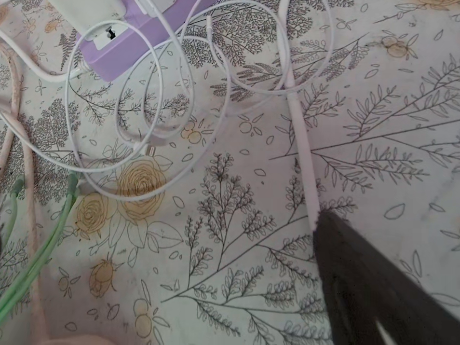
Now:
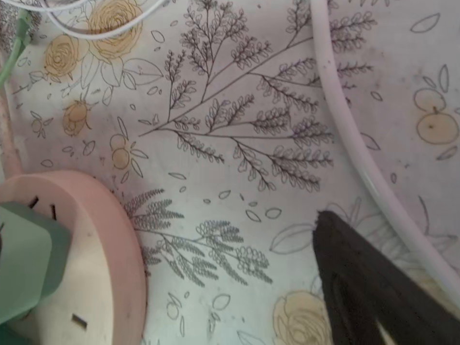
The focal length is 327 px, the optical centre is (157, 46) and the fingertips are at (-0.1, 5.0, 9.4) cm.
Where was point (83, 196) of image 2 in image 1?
out of view
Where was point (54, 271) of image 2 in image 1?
out of view
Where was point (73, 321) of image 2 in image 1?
out of view
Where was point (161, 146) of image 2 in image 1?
[182, 314]
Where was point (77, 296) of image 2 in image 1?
out of view
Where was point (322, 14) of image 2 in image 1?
[313, 195]
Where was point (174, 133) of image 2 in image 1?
[194, 302]
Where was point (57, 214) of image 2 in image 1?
out of view
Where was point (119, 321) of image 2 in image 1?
out of view
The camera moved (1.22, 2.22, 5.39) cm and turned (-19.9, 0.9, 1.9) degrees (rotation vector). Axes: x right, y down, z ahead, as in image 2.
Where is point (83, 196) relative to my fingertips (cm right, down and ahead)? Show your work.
In image 1: out of view, so can't triangulate
Depth ≈ 15.1 cm
Right of the camera ≈ -3.4 cm
Down from the camera ≈ 6.5 cm
Offset = (right, down, depth) - fingertips = (-3.4, 6.5, 15.1) - (-0.1, 5.0, 9.4) = (-3.3, 1.5, 5.7) cm
Between the fingers? no
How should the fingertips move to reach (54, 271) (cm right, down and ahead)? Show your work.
In image 1: out of view, so can't triangulate
Depth ≈ 13.6 cm
Right of the camera ≈ -4.3 cm
Down from the camera ≈ 8.8 cm
Offset = (right, down, depth) - fingertips = (-4.3, 8.8, 13.6) - (-0.1, 5.0, 9.4) = (-4.2, 3.8, 4.2) cm
Between the fingers? no
